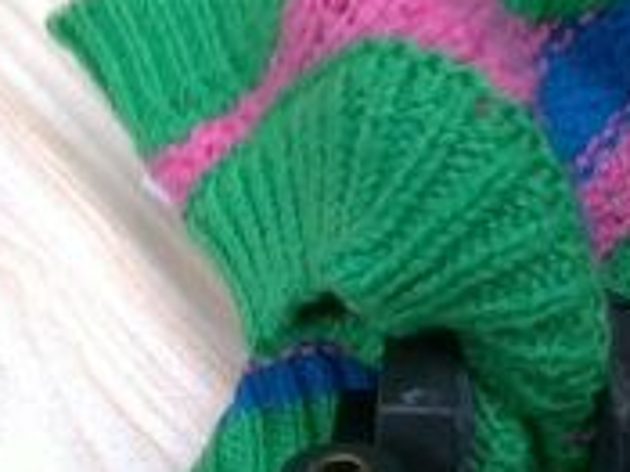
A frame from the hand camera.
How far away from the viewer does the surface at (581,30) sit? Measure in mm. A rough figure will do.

About 88 mm.

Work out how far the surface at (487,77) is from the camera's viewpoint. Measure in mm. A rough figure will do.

About 79 mm.

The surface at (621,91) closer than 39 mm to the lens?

No.

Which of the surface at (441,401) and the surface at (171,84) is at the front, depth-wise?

The surface at (441,401).

